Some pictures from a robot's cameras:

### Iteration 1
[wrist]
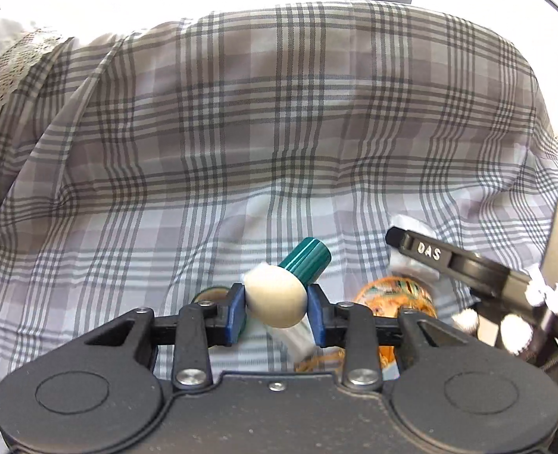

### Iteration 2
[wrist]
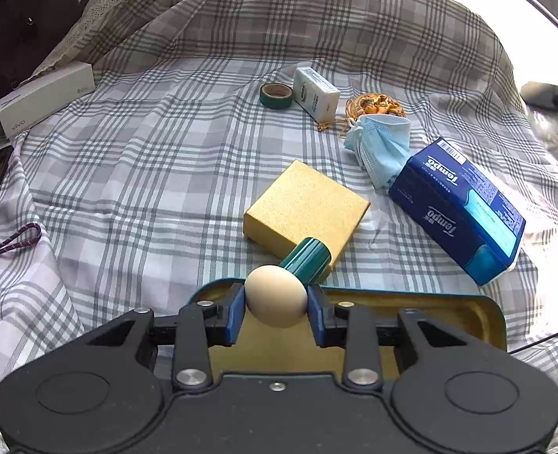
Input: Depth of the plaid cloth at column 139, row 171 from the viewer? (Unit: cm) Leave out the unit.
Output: 29.4
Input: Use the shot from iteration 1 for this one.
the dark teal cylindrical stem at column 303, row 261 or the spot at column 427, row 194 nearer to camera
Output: dark teal cylindrical stem at column 303, row 261
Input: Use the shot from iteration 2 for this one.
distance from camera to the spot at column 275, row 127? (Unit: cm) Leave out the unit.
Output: 36.0
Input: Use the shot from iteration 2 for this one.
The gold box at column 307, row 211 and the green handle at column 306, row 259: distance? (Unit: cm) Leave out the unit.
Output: 9.6
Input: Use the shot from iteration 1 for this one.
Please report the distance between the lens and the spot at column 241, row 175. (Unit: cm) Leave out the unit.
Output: 31.2
